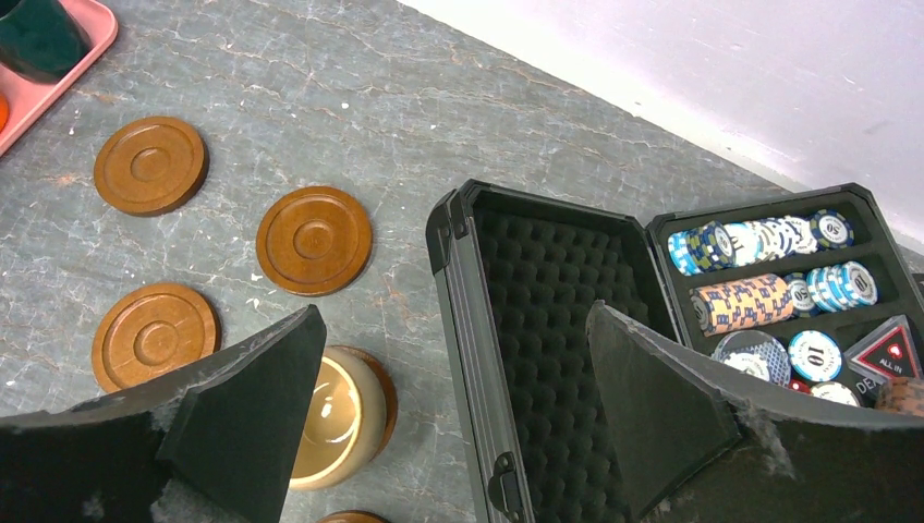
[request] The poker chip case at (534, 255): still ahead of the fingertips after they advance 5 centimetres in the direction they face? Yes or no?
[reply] Yes
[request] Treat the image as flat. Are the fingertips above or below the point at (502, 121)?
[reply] Below
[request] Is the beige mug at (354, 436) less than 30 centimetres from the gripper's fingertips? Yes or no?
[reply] Yes
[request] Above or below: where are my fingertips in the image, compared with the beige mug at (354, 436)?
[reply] Above
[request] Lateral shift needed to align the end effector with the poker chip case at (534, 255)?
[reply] Right by 5.3 centimetres
